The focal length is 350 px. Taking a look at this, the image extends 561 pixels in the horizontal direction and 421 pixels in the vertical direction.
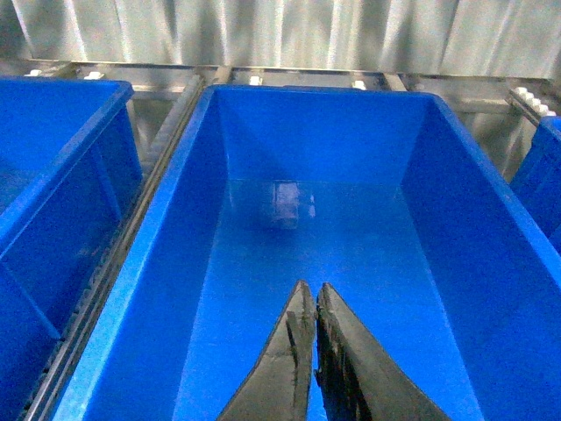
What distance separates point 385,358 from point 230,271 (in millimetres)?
425

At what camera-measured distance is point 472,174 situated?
408 mm

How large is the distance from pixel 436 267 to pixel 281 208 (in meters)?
0.256

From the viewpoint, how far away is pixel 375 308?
0.442m

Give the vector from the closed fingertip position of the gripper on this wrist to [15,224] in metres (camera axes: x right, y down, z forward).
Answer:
(-0.236, -0.013, 0.195)

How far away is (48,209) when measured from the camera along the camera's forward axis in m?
0.364

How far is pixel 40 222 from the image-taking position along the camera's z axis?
1.151 feet

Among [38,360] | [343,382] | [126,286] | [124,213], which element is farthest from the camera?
[124,213]

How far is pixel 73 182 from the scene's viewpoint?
0.403m

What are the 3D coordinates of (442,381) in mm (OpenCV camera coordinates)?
(173, 177, 369)

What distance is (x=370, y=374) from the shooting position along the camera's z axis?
0.066 meters

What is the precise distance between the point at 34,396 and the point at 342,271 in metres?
0.379

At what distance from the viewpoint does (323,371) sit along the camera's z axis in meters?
0.086

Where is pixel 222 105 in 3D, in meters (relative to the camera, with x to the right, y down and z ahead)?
(-0.096, -0.182, 0.580)

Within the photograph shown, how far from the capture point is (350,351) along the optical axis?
7.1 centimetres

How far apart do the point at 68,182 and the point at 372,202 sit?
1.512 feet

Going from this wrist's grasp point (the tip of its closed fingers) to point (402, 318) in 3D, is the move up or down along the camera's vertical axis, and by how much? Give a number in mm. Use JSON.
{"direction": "down", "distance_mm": 105}

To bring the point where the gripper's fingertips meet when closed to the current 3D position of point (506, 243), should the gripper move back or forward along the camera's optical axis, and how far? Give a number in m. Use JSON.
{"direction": "forward", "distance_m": 0.229}

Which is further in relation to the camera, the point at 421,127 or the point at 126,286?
the point at 421,127

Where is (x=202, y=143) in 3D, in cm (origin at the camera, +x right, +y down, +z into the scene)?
(-10.6, -9.9, 48.3)

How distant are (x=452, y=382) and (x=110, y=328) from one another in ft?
1.135

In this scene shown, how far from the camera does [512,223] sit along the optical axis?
0.328 meters

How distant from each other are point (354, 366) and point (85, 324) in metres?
0.408

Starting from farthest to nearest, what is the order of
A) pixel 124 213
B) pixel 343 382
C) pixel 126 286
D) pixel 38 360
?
pixel 124 213 > pixel 38 360 > pixel 126 286 > pixel 343 382

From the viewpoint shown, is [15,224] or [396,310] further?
[396,310]

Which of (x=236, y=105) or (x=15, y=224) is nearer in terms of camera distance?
(x=15, y=224)

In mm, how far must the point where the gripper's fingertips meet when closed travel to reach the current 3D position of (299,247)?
424
